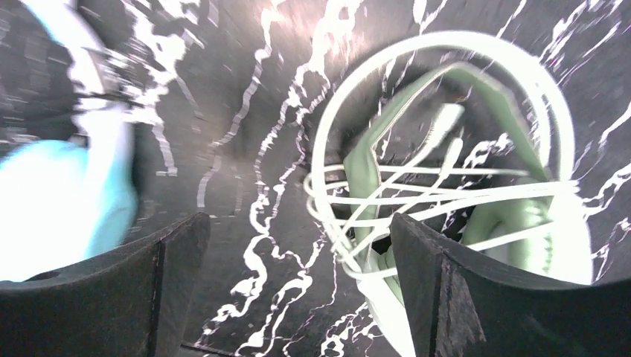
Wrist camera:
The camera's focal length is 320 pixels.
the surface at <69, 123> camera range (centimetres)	21.9
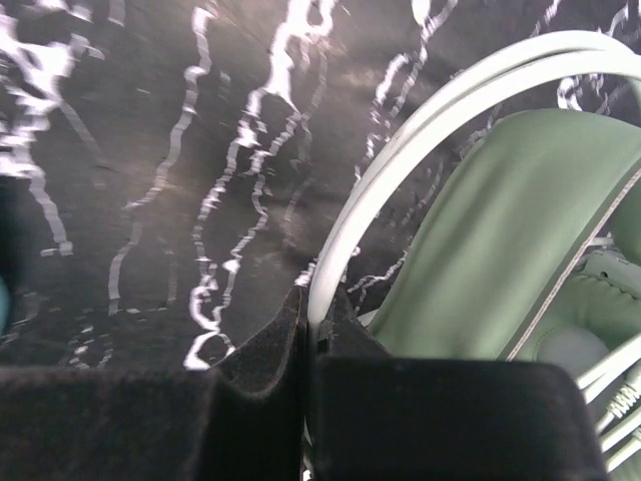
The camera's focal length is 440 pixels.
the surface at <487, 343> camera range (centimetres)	10.9
